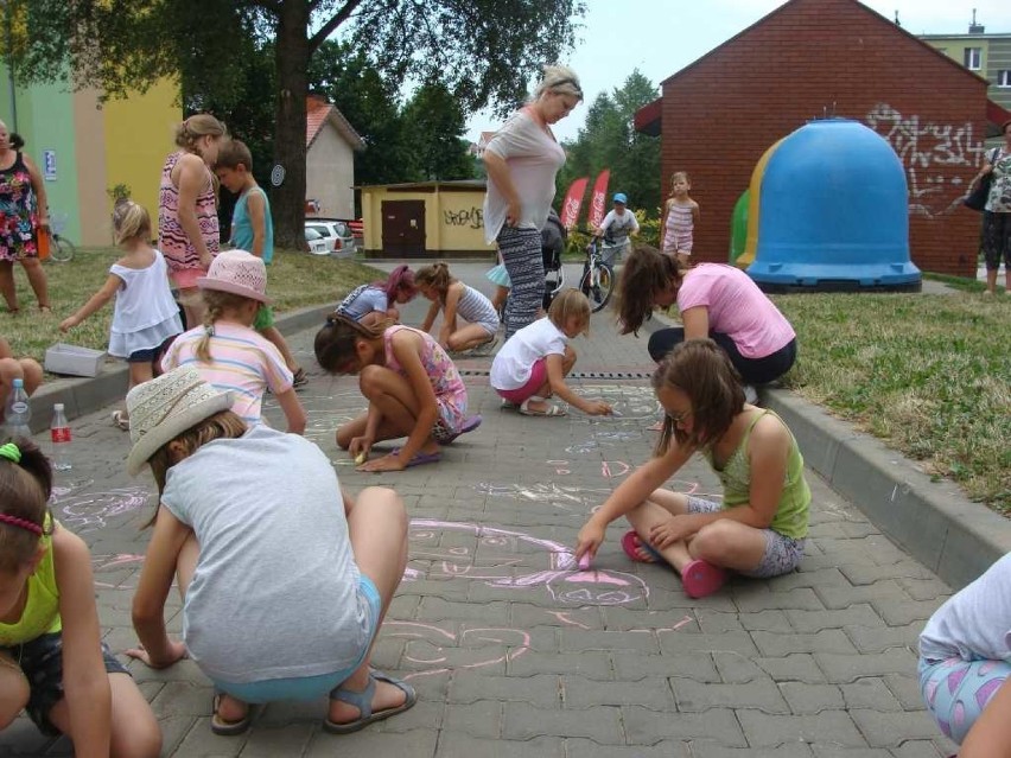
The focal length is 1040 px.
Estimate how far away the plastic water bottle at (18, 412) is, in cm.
504.7
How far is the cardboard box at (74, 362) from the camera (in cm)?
679.3
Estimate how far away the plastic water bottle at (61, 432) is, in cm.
527.3
